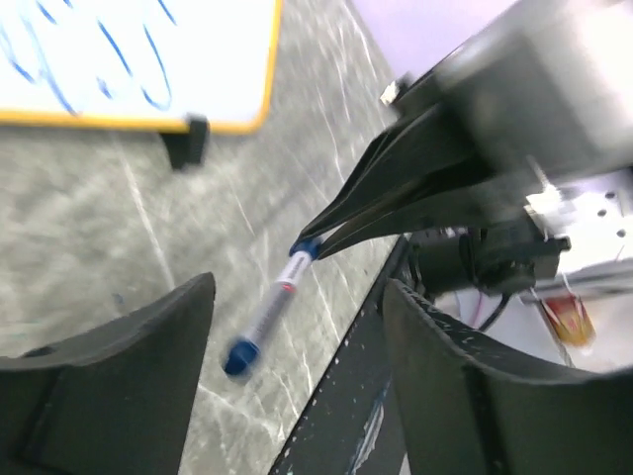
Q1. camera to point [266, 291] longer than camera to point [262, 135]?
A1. No.

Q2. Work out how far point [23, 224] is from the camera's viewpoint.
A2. ~7.7 inches.

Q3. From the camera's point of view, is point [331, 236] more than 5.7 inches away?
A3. Yes.

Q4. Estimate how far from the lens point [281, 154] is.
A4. ~13.7 inches.

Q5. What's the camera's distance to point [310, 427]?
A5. ~11.2 inches.

